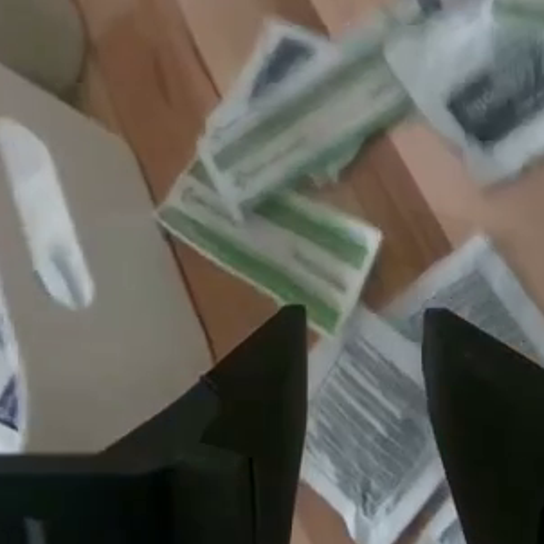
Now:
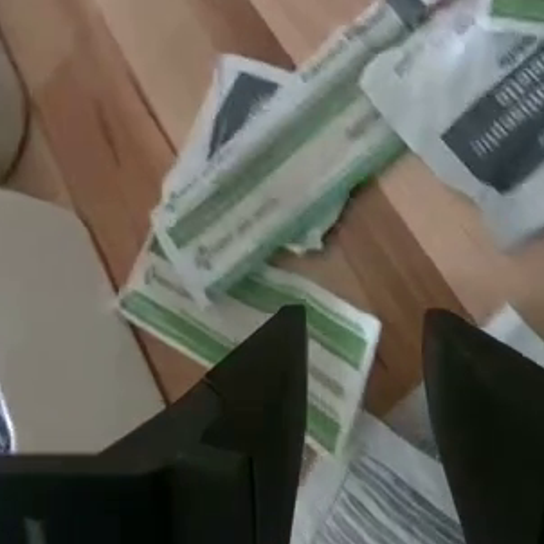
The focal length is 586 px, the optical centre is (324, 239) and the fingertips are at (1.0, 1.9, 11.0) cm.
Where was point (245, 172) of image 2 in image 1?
[281, 115]
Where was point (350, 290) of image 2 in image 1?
[356, 214]
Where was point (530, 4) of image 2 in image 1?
[522, 7]
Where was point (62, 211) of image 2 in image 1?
[111, 136]
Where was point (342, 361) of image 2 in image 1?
[346, 263]
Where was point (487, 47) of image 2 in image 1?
[486, 37]
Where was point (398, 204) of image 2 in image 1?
[402, 151]
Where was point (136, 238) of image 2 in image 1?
[178, 161]
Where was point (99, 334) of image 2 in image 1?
[138, 240]
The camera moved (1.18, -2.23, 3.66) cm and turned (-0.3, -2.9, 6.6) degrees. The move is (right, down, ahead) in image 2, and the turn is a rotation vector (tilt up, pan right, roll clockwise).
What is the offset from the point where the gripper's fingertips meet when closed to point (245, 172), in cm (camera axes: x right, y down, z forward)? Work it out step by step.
Same point in image 1: (281, 115)
Lens distortion: small
With the camera's turn undone = (281, 115) rotated by (0.3, 2.9, -6.6) degrees = (297, 116)
Parallax in y = 116 - 172 = -56 px
Pixels from centre = 116 - 239 = -123 px
Depth = (focal length · move down - pixels from centre · move ahead) / parallax = (586 · (-2.23) - (-123) · 3.66) / (-56) = (-1306.78 - (-450.18)) / (-56) = -856.6 / (-56) = 15.3 cm
Right of the camera = (x - centre x) · depth / focal length = (245 - 324) · 15.3 / 586 = -2.1 cm
Down from the camera = (y - centre y) · depth / focal length = (172 - 239) · 15.3 / 586 = -1.7 cm
Offset = (right, down, depth) - fingertips = (-2.1, -1.7, 15.3) - (1.0, 1.9, 11.0) = (-3.1, -3.6, 4.3) cm
Would closing now pinch that exact spot? no
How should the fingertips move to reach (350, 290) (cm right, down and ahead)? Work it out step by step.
Same point in image 1: (356, 214)
Lens distortion: small
With the camera's turn undone = (356, 214) rotated by (0.3, 2.9, -6.6) degrees = (383, 206)
Parallax in y = 206 - 290 = -84 px
Pixels from centre = 206 - 239 = -33 px
Depth = (focal length · move down - pixels from centre · move ahead) / parallax = (586 · (-2.23) - (-33) · 3.66) / (-84) = (-1306.78 - (-120.78)) / (-84) = -1186 / (-84) = 14.1 cm
Right of the camera = (x - centre x) · depth / focal length = (350 - 324) · 14.1 / 586 = 0.6 cm
Down from the camera = (y - centre y) · depth / focal length = (290 - 239) · 14.1 / 586 = 1.2 cm
Offset = (right, down, depth) - fingertips = (0.6, 1.2, 14.1) - (1.0, 1.9, 11.0) = (-0.4, -0.7, 3.1) cm
Would closing now pinch that exact spot? no
